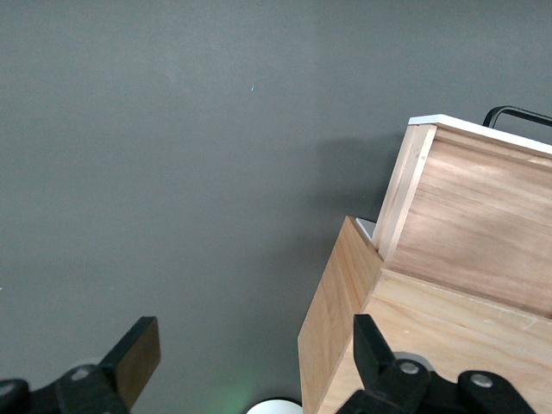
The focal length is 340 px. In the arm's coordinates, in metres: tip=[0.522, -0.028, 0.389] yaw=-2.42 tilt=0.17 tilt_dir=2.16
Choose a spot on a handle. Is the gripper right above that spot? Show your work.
Handle: pixel (523, 114)
Spot straight below the gripper: (277, 186)
Error right in the picture ≈ 0.292 m
Error up in the picture ≈ 0.106 m
Picture right, in the arm's axes = (cos(yaw), sin(yaw)) = (cos(-2.42), sin(-2.42)) = (-0.751, -0.661)
Picture up, in the arm's axes = (-sin(yaw), cos(yaw)) = (0.661, -0.751)
Move = error right × picture right + error up × picture up = 0.292 × (-0.751, -0.661) + 0.106 × (0.661, -0.751) = (-0.149, -0.273) m
Target = tip + move = (0.522, -0.028) + (-0.149, -0.273) = (0.373, -0.301) m
Distance to move = √((-0.149)² + (-0.273)²) = 0.311 m
Lined up (within 0.02 m)? 0.311 ≥ 0.02, so no
